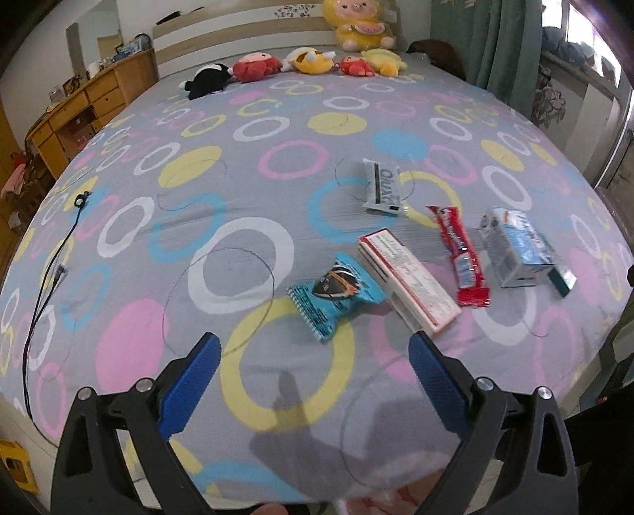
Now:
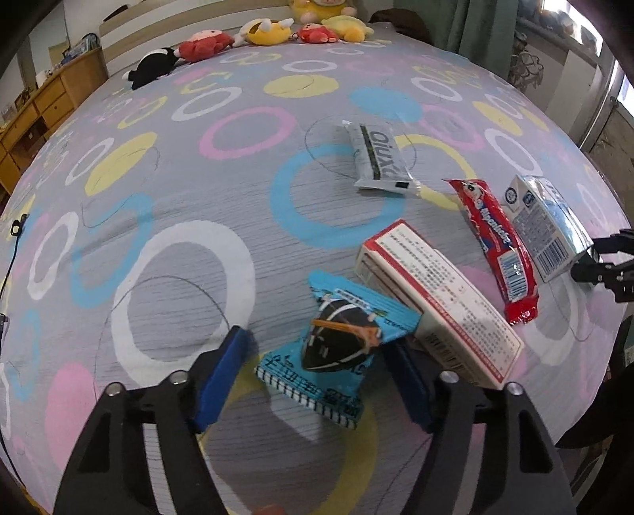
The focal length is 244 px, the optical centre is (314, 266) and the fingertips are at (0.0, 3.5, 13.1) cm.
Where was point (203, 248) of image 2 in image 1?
[261, 234]
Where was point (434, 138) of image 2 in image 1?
[433, 174]
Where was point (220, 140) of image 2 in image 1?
[273, 163]
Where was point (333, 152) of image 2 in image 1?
[353, 182]
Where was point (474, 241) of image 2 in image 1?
[442, 249]
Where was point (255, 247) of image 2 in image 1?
[295, 237]
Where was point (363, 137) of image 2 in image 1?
[374, 173]
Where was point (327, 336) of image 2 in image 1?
[330, 279]
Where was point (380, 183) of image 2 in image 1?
[379, 206]
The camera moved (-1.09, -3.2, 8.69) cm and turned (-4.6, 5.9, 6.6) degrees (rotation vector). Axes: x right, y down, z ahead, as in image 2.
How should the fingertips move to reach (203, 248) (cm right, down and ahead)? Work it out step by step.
Match in image 1: (261, 234)
Lens distortion: small
Without the rotation = (261, 234) rotated by (4.6, -5.9, -6.6) degrees = (228, 221)
Disparity in y = 221 - 248 = -27 px
Pixels from centre = 221 - 266 = -45 px
Depth = (focal length · move down - pixels from centre · move ahead) / disparity = (244 · (-3.2) - (-45) · 8.69) / (-27) = (-780.8 - (-391.05)) / (-27) = -389.75 / (-27) = 14.4 cm
Right of the camera ≈ -7.1 cm
Down from the camera ≈ -1.2 cm
From the fingertips = (right, down, depth) - fingertips = (-7.1, -1.2, 14.4) - (0.0, 3.5, 13.1) = (-7.1, -4.7, 1.3) cm
Between the fingers? no
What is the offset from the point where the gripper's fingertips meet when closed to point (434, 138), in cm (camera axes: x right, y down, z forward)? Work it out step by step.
Match in image 1: (433, 174)
Lens distortion: too large to triangulate
Depth ≈ 21.4 cm
Right of the camera ≈ 13.1 cm
Down from the camera ≈ -13.8 cm
From the fingertips = (right, down, depth) - fingertips = (13.1, -13.8, 21.4) - (0.0, 3.5, 13.1) = (13.1, -17.3, 8.3) cm
Between the fingers? no
